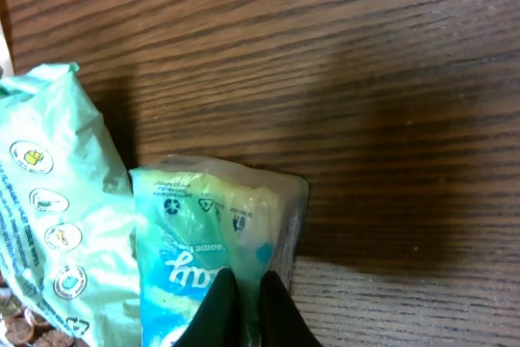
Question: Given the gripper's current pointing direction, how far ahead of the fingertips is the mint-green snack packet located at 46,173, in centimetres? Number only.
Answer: 2.0

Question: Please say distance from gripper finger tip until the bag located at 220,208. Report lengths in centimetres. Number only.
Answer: 2.9

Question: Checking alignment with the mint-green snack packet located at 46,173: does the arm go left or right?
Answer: left

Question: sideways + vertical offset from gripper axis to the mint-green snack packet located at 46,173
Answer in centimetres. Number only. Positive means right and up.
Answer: -6.9, 2.8

